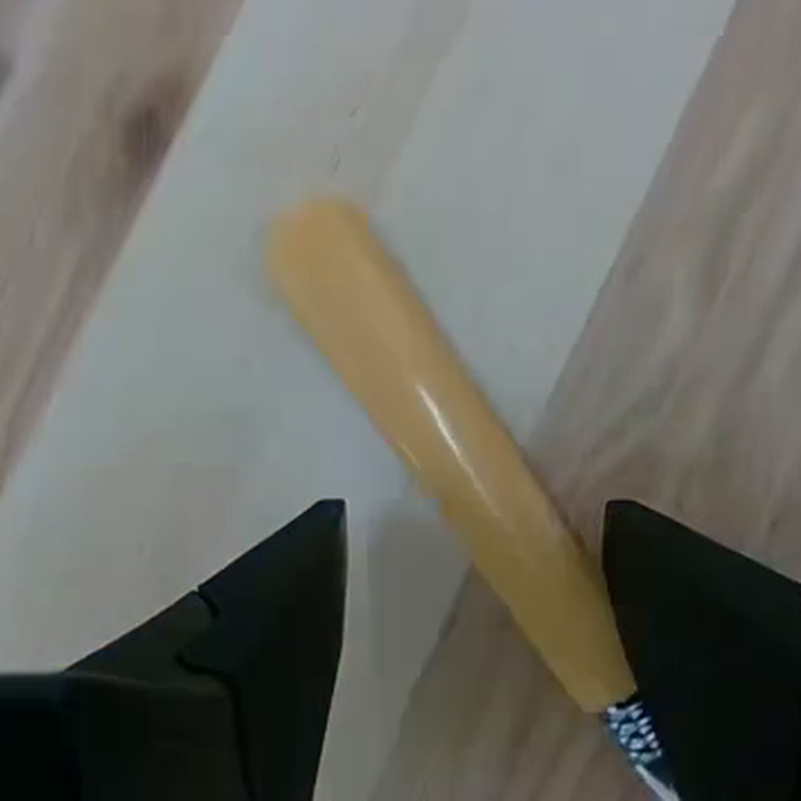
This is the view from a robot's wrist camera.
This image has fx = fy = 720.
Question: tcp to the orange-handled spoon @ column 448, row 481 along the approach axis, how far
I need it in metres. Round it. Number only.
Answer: 0.01

